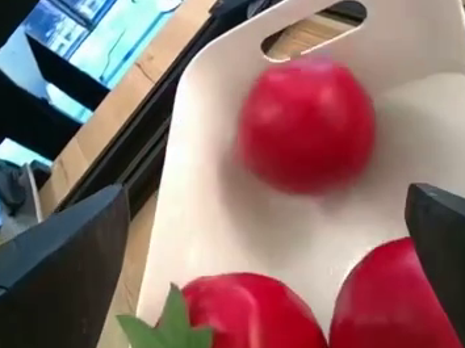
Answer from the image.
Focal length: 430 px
For the red fruit seen at (x=392, y=330) to reach the red tomato seen at (x=308, y=116), which depth direction relative to the camera is needed: farther or closer? farther
If someone slid the red tomato seen at (x=308, y=116) over to the red fruit seen at (x=392, y=330), would it travel up or down in the frame? down
Would the red tomato seen at (x=308, y=116) turn out too wide for fingers spreading to 3 cm? (Y/N) Y
Taking the red fruit seen at (x=392, y=330) as reference, does the red tomato seen at (x=308, y=116) lie to the right or left of it in the picture? left
